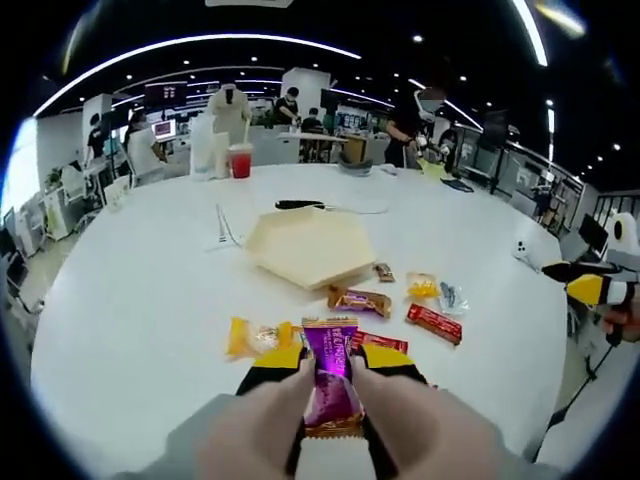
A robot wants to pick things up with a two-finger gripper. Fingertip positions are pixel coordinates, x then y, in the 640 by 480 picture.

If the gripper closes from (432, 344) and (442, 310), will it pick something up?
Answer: Yes

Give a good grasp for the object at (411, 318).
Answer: [[433, 342], [437, 309]]

